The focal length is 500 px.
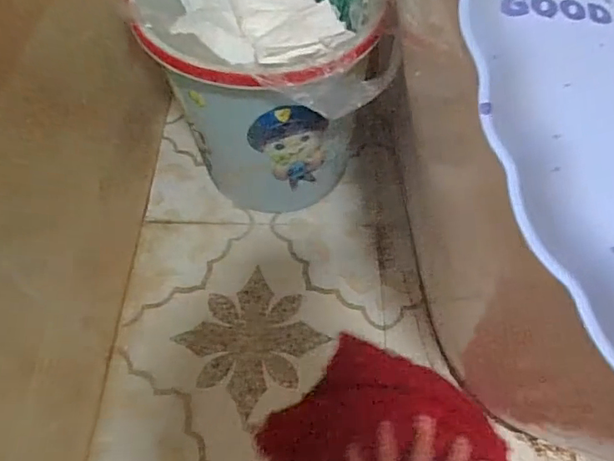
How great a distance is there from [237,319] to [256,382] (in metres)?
0.076

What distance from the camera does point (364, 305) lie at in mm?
578

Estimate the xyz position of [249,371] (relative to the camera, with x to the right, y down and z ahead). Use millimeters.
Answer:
(-62, 153, 546)

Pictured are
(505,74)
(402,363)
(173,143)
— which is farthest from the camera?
(173,143)

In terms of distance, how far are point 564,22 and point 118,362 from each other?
1.717ft

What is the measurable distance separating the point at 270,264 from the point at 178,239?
0.126 metres

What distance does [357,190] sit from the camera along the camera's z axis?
0.646 metres

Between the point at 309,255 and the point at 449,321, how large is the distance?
0.182 metres

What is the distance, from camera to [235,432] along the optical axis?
1.672ft

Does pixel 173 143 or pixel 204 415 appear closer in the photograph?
pixel 204 415

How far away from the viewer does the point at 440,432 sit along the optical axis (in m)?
0.493

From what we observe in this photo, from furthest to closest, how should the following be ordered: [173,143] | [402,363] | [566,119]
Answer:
1. [173,143]
2. [402,363]
3. [566,119]

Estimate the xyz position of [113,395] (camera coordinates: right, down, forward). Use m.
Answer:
(-0.200, 0.172, 0.535)

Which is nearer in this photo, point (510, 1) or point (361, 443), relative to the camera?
point (510, 1)

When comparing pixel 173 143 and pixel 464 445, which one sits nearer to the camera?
pixel 464 445

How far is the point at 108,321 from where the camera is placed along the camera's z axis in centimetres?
55.1

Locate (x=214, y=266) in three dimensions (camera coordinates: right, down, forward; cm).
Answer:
(-11.0, 4.4, 60.8)

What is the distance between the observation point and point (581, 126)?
180 millimetres

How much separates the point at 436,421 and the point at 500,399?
0.075 meters

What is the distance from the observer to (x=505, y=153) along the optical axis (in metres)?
0.194

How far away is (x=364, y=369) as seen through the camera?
53.9cm

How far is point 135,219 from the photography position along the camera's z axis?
24.17 inches

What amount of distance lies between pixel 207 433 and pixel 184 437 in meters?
0.022
